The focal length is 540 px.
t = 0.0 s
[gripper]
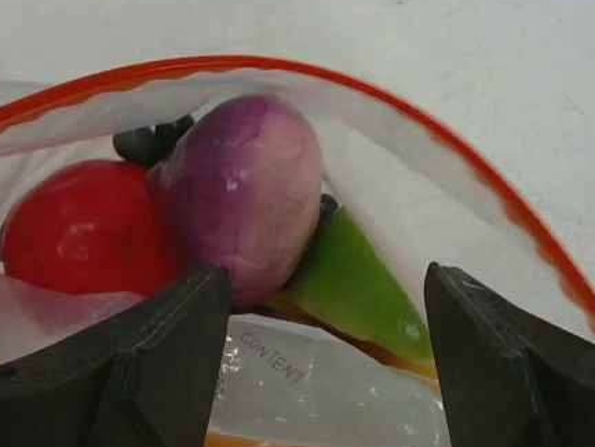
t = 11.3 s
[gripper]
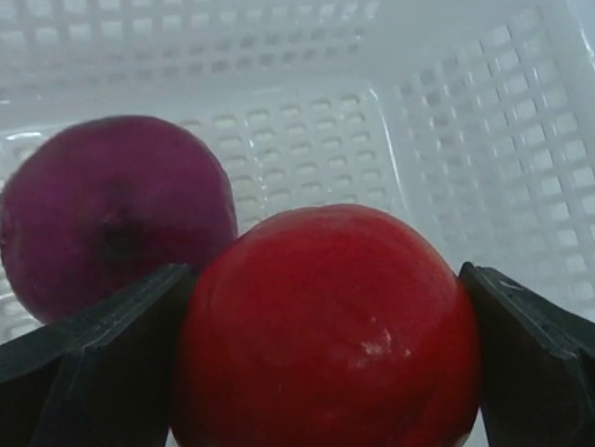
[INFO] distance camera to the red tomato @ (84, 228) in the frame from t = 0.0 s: 20 centimetres
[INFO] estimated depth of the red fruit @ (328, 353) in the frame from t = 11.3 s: 10 centimetres
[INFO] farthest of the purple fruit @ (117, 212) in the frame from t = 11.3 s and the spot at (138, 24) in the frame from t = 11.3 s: the spot at (138, 24) in the frame from t = 11.3 s
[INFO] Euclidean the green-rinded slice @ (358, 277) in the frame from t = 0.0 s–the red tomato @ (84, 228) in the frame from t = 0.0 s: 10 centimetres
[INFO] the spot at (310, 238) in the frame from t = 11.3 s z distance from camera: 11 centimetres
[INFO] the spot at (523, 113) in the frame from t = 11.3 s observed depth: 21 centimetres
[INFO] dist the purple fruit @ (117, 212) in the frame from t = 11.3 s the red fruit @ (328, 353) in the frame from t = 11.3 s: 8 centimetres
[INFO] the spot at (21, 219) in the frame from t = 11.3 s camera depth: 16 centimetres
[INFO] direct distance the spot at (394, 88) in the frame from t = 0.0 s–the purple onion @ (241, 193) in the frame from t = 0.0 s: 22 centimetres
